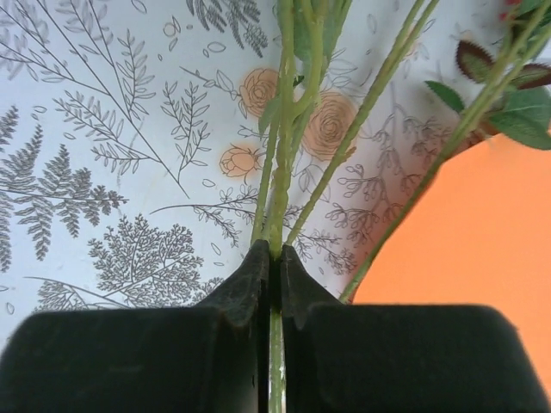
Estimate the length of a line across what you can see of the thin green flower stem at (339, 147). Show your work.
Actual span: about 13.6 cm
Opposite edges: (288, 235), (408, 32)
Span in the image = sqrt((408 - 288)^2 + (235 - 32)^2) = 236 px
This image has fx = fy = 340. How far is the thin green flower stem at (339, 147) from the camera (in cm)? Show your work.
Depth = focal length * actual span / span in the image = 340 * 13.6 / 236 = 19.6 cm
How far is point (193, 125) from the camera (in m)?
0.18
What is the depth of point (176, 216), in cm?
18.7
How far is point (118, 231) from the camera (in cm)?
18.2
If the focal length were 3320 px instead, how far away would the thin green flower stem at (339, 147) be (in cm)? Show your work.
Depth = focal length * actual span / span in the image = 3320 * 13.6 / 236 = 191.3 cm
